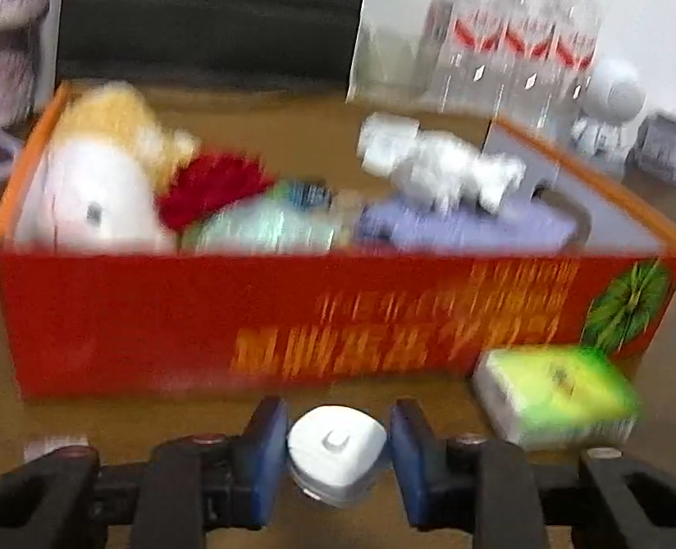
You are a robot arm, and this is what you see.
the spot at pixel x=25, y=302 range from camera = 7.6 inches
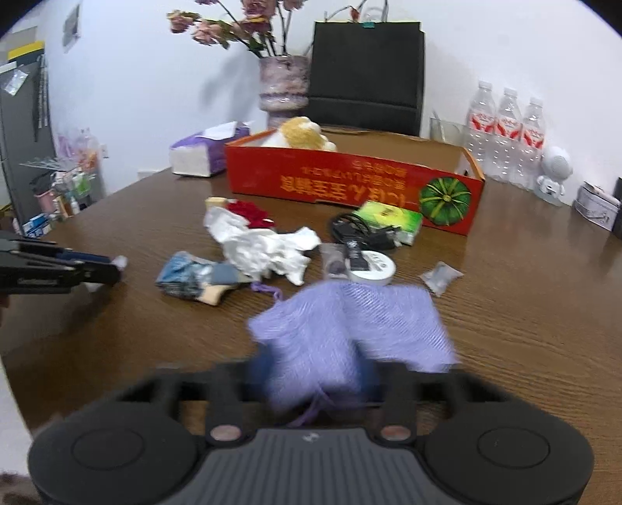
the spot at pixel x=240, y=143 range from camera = 14.8 inches
